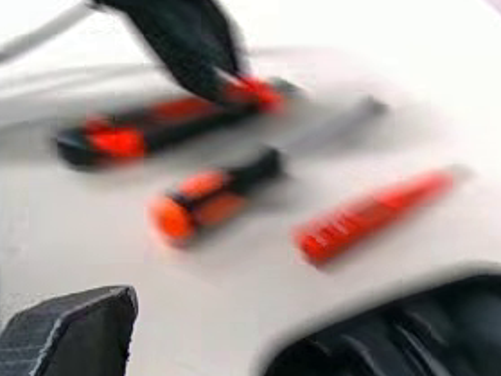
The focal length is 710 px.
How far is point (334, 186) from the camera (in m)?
0.39
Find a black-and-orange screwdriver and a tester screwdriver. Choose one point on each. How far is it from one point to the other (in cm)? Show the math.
Black-and-orange screwdriver: pixel (130, 135), depth ~ 40.1 cm
Tester screwdriver: pixel (210, 195), depth ~ 36.4 cm
Difference across the image ~ 6.4 cm
Depth difference = 40.1 - 36.4 = 3.7 cm
Total distance = sqrt(difference across the image**2 + depth difference**2) = sqrt(6.4**2 + 3.7**2) = 7.4 cm
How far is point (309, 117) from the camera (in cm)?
43.1
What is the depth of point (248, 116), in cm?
43.3
